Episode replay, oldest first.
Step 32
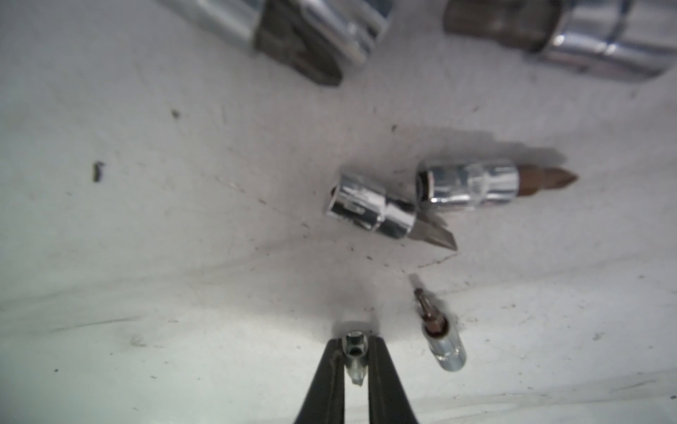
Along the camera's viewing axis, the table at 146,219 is 6.6 cm out.
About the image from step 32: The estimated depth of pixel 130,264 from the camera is 7.5 cm.
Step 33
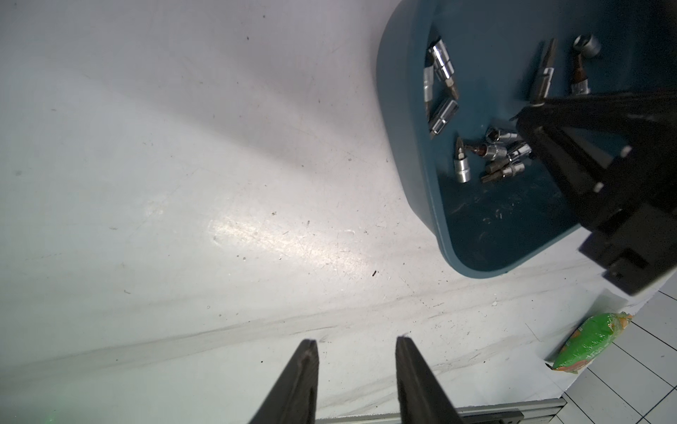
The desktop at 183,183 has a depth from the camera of 13.5 cm.
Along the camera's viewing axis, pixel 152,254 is 14.5 cm out.
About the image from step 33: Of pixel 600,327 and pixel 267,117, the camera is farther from pixel 600,327.
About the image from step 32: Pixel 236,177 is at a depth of 5.9 cm.
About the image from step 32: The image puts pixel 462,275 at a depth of 7.7 cm.
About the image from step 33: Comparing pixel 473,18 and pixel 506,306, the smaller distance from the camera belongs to pixel 473,18.
